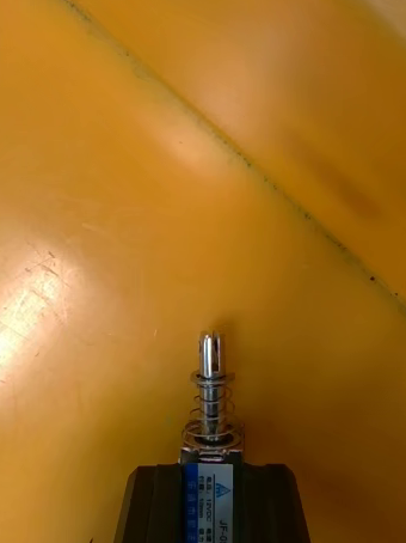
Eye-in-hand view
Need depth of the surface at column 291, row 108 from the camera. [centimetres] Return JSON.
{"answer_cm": 7.3}
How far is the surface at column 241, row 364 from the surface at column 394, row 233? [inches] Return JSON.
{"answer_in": 1.9}
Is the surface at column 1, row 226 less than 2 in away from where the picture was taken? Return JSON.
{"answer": false}
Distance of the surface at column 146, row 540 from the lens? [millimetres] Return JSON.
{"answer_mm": 82}
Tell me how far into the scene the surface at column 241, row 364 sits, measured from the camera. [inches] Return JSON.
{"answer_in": 4.4}
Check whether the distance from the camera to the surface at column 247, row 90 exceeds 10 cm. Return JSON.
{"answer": false}
